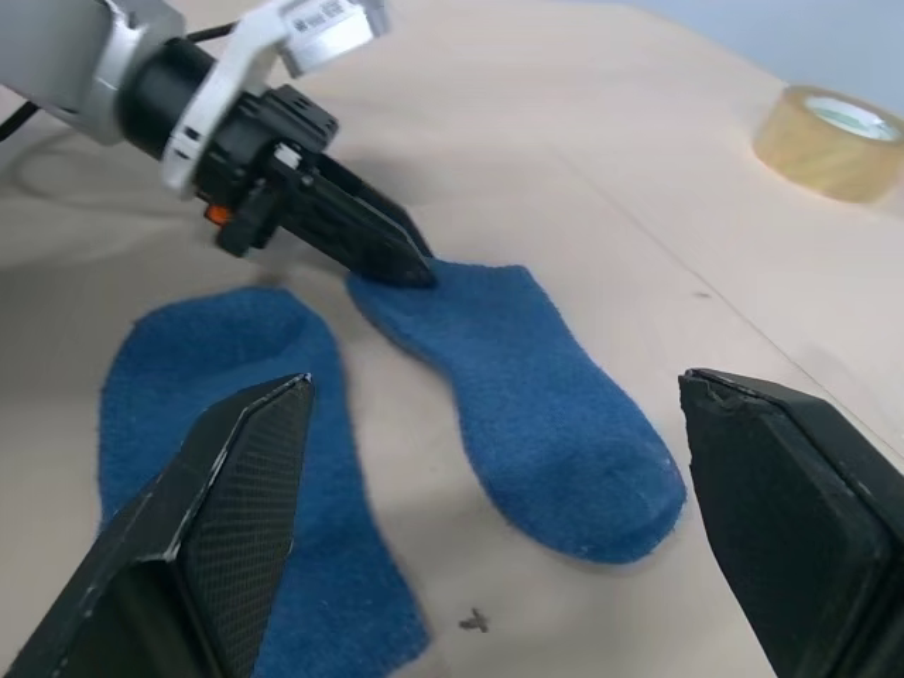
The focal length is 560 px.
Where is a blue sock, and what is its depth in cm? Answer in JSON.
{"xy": [569, 459], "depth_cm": 20.5}
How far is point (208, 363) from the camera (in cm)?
20.6
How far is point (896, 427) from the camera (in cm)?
25.1
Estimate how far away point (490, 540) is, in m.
0.180
